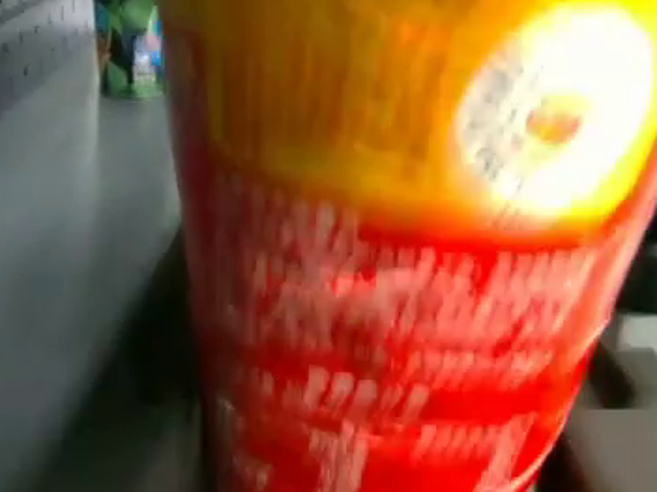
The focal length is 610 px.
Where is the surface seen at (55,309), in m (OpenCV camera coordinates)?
(-0.127, 0.030, 0.280)

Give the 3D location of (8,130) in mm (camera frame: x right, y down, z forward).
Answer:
(-216, -78, 405)

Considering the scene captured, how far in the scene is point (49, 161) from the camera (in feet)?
1.270

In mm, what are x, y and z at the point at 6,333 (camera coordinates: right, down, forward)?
(-142, 39, 264)

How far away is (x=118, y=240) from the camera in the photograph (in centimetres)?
32.9

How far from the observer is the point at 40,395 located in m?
0.235

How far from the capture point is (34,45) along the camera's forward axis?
0.422 m

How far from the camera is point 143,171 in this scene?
392 mm

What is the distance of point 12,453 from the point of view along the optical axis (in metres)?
0.212

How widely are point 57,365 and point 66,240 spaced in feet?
0.321

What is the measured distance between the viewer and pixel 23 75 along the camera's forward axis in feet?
1.340

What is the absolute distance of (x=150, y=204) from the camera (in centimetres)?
36.2

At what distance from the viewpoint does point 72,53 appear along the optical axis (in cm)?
48.2
